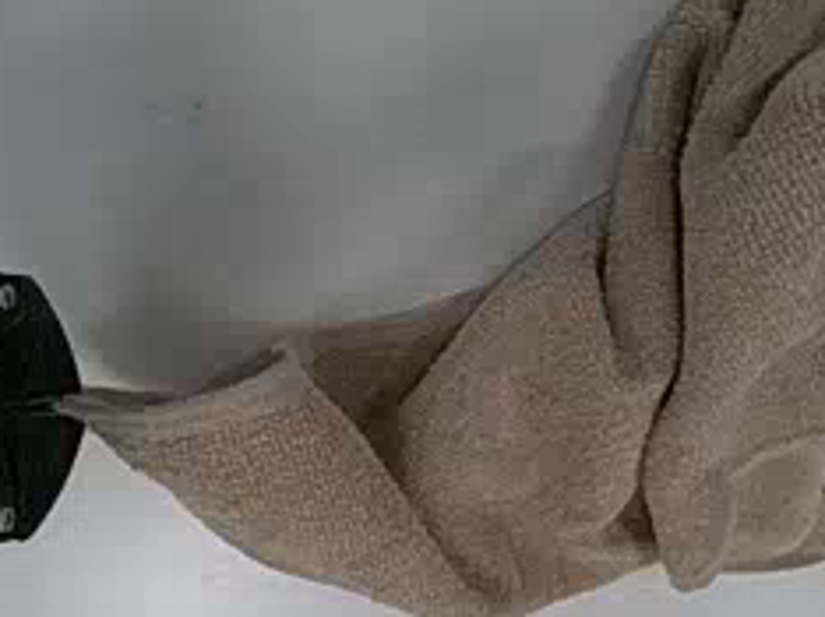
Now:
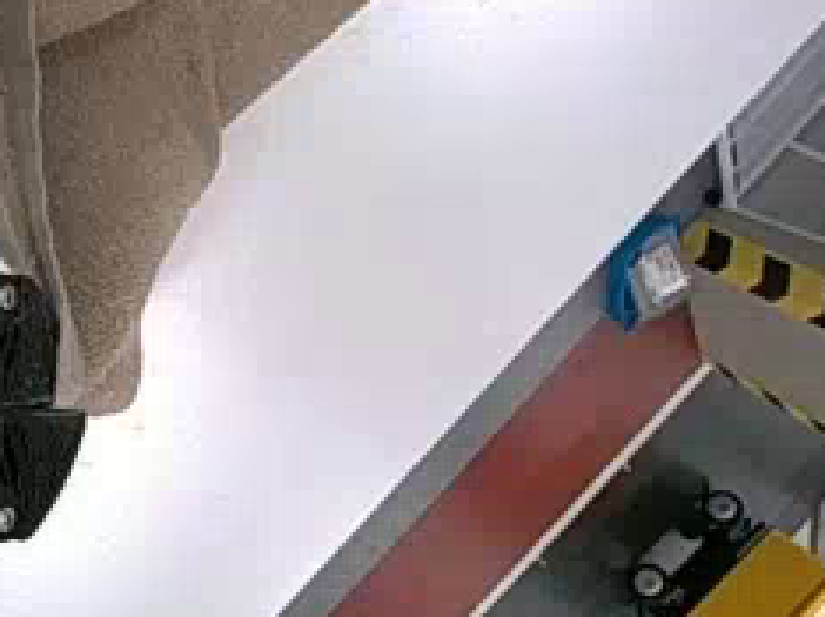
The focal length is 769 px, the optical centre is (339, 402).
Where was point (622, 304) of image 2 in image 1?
out of view
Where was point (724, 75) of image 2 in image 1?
out of view
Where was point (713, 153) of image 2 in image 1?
out of view
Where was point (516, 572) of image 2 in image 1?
out of view
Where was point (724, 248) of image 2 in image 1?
out of view
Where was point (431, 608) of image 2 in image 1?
out of view
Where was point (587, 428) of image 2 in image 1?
out of view
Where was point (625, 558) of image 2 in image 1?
out of view
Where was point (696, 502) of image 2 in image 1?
out of view
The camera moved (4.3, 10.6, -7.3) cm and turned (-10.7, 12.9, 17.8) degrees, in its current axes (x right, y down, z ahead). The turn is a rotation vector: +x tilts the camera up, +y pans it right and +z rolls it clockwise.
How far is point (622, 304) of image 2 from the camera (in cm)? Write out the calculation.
Match in image 1: out of view, so can't triangulate
Depth ≈ 222.8 cm
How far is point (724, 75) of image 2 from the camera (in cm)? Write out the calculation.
Match in image 1: out of view, so can't triangulate
Depth ≈ 60.6 cm
